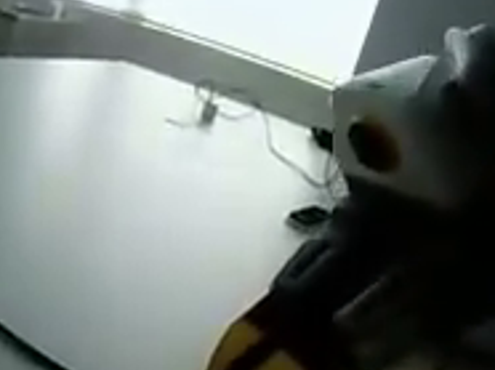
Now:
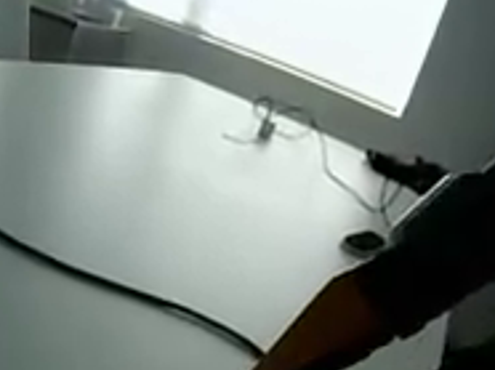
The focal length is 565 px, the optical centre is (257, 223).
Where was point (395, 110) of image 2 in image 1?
[335, 85]
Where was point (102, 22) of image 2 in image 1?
[43, 14]
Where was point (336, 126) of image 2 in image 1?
[279, 105]
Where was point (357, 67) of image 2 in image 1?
[295, 46]
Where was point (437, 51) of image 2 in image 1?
[379, 26]
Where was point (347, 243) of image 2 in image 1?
[292, 219]
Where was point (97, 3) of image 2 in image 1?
out of view
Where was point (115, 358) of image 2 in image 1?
[66, 346]
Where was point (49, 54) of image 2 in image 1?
out of view
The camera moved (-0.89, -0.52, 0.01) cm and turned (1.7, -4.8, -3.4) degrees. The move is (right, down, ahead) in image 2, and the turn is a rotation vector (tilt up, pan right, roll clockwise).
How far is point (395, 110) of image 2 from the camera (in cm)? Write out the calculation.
Match in image 1: (335, 85)
Lens distortion: small
Without the rotation = (335, 85) rotated by (-1.7, 4.8, 3.4) degrees = (391, 107)
Disparity in x = 391 - 395 = -4 px, too small to triangulate
Estimated depth: about 234.2 cm
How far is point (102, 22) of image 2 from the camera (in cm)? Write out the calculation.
Match in image 1: (43, 14)
Lens distortion: too large to triangulate
Estimated depth: about 268.9 cm
